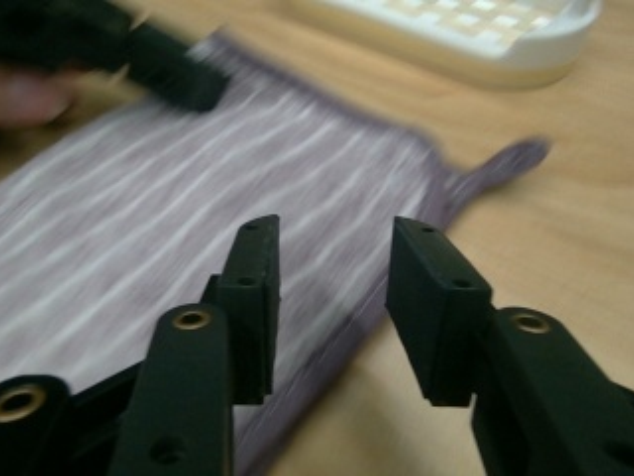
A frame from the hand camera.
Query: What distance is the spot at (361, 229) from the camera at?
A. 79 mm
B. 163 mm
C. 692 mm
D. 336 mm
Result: B
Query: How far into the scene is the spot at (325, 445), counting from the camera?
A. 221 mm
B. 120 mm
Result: B
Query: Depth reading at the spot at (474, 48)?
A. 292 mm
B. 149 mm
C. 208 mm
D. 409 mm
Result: C
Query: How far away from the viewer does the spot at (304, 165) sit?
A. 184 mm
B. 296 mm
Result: A
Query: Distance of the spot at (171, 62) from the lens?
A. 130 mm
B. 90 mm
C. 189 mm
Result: C
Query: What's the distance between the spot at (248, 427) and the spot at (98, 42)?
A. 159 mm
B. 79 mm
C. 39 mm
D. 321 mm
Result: A
